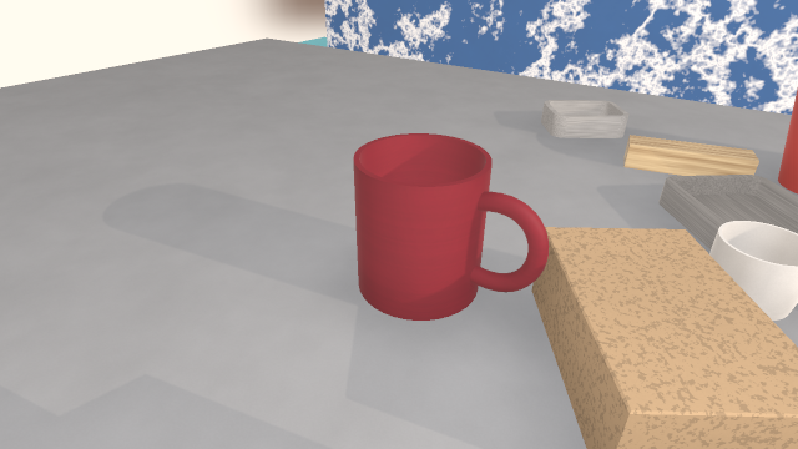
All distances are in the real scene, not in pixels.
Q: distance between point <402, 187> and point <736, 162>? 0.337 meters
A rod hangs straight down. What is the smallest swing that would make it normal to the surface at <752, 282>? 88°
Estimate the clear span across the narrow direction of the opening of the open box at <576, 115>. 0.050 meters
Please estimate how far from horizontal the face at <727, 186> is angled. 90°
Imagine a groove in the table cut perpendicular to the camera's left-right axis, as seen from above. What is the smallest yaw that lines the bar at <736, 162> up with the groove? 69°
